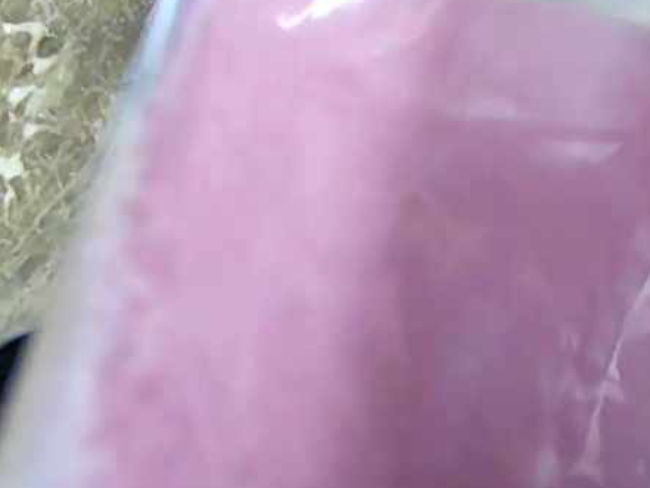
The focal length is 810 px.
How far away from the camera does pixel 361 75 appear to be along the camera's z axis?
0.07 m

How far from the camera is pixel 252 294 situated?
0.211ft

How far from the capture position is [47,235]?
29.6 centimetres

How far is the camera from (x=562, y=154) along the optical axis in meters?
0.07

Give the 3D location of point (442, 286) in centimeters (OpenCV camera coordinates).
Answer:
(1.0, 0.3, 6.5)

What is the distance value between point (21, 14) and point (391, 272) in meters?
0.20

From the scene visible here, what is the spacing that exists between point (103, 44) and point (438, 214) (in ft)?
0.73

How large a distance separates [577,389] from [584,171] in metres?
0.02

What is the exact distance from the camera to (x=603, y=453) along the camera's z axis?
0.192ft

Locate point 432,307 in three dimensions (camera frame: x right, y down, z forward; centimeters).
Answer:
(0.9, 0.5, 6.4)

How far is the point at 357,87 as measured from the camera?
7.3 centimetres

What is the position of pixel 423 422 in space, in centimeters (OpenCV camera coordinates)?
(0.7, 1.3, 6.0)

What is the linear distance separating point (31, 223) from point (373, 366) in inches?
9.65

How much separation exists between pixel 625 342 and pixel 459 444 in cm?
1.6

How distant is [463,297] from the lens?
64 millimetres

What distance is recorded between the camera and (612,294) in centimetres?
6.4

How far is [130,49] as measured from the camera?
11.04 inches
